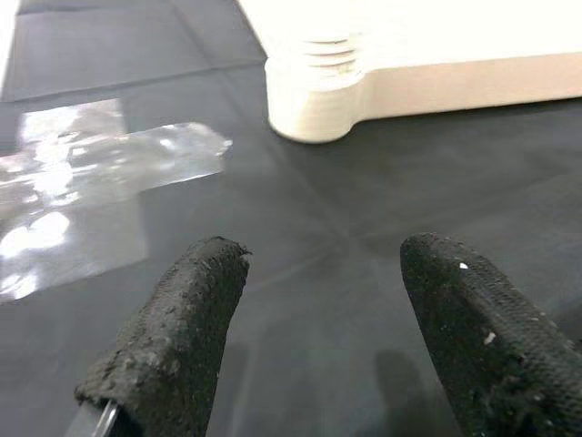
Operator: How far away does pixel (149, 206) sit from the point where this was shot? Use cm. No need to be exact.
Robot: 18 cm.
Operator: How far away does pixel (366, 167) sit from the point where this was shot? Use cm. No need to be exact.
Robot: 21 cm.
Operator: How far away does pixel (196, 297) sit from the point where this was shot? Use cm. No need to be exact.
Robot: 7 cm.
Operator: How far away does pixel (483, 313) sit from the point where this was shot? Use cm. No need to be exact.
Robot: 7 cm.
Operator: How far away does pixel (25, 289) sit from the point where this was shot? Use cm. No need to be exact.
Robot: 15 cm.
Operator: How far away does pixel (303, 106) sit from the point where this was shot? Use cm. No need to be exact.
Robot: 21 cm.
